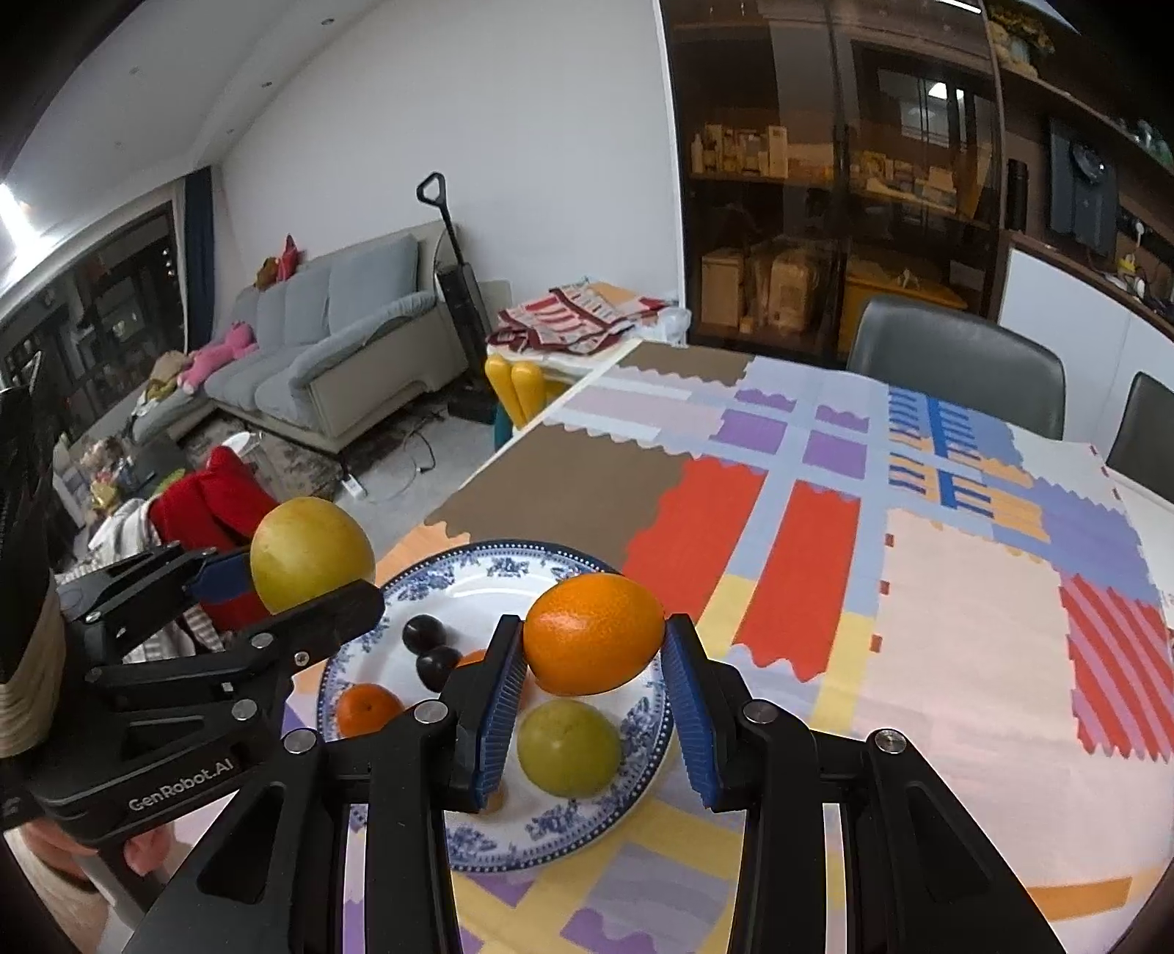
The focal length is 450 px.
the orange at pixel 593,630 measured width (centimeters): 3
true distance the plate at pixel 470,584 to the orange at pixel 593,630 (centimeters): 21
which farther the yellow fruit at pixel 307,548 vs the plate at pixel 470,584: plate
